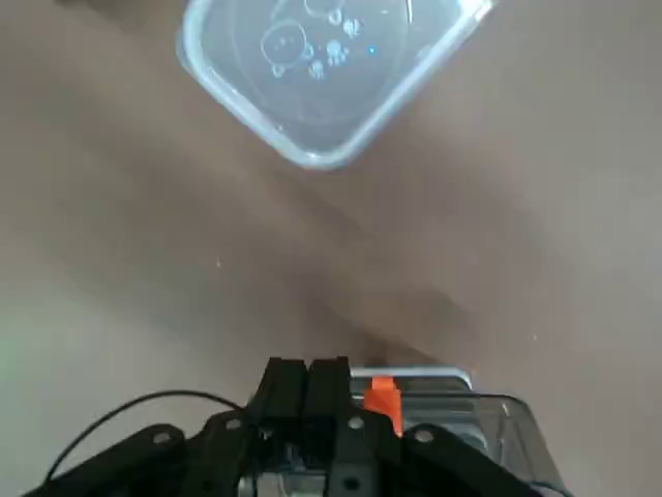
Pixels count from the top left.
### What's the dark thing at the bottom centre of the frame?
It's a black gripper with visible screws.

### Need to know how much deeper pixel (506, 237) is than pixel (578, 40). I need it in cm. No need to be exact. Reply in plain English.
Depth-wise, pixel (506, 237) exceeds pixel (578, 40) by 5 cm.

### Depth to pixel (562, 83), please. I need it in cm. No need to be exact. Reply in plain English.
Measured from the camera, pixel (562, 83) is 20 cm away.

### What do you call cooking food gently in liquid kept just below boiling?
Simmering

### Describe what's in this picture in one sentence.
A black gripper with a cable beside it reaches over a brownish surface, with a clear plastic container or lid at the top and another clear item with an orange piece near the gripper.

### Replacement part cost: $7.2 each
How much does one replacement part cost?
One replacement part costs $7.2.

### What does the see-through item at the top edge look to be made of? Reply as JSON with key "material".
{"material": "clear plastic"}

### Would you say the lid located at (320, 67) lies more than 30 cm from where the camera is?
nope

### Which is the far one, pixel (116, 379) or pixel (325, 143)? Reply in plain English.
From the camera's viewpoint, the farther of pixel (116, 379) and pixel (325, 143) is pixel (116, 379).

